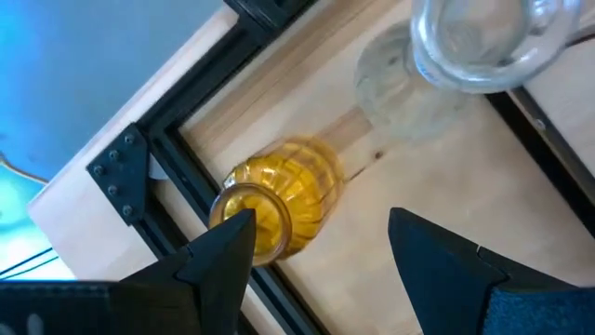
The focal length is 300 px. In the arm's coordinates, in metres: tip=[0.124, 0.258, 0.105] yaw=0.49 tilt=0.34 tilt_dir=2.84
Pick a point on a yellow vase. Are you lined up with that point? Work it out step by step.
Yellow vase: pixel (278, 200)
Going straight down, the gripper lands at: (352, 178)
Error right in the picture ~ -0.024 m
Error up in the picture ~ 0.004 m
Picture right, in the arm's axes = (cos(yaw), sin(yaw)) = (cos(0.49), sin(0.49)) = (0.882, 0.471)
Picture up, in the arm's axes = (-sin(yaw), cos(yaw)) = (-0.471, 0.882)
Move = error right * picture right + error up * picture up = -0.024 * (0.882, 0.471) + 0.004 * (-0.471, 0.882) = (-0.023, -0.008) m
Goal = tip + move = (0.124, 0.258) + (-0.023, -0.008) = (0.101, 0.250) m
Distance to move = sqrt((-0.023)**2 + (-0.008)**2) = 0.024 m
Lined up (within 0.02 m)? 0.024 >= 0.02, so no
